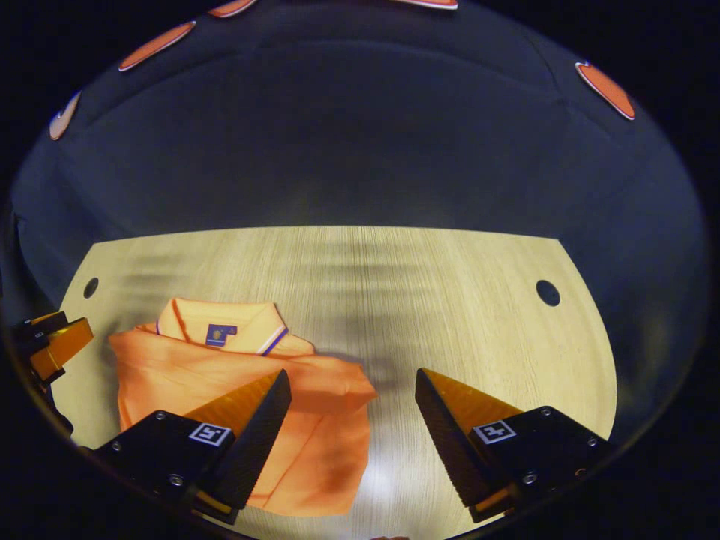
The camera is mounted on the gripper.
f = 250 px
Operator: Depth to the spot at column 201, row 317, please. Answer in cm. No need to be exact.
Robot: The spot at column 201, row 317 sits about 24 centimetres away.
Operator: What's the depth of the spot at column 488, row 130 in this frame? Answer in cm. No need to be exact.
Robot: Depth: 20 centimetres.
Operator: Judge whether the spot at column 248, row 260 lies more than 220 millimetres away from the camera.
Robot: Yep.
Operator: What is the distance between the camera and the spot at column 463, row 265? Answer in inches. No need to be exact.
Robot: Roughly 12 inches from the viewpoint.
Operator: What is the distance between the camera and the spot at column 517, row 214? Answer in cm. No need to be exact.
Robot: The camera is 32 centimetres from the spot at column 517, row 214.
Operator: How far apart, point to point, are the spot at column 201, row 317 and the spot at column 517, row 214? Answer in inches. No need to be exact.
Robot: Looks like 19 inches.
